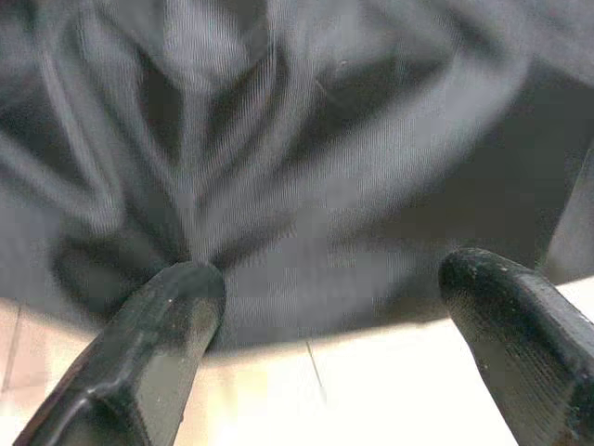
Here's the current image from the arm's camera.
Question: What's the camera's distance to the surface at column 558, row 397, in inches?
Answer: 2.3 in from the camera.

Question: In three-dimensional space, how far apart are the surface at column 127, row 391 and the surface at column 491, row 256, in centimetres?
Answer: 8.0 cm

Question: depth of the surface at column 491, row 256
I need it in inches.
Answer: The surface at column 491, row 256 sits about 3.5 in away.

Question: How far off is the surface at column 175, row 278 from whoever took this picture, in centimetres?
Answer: The camera is 7.9 cm from the surface at column 175, row 278.

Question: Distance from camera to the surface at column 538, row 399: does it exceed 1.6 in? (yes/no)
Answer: Yes

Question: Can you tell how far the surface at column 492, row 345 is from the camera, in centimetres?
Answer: Around 7.4 cm.

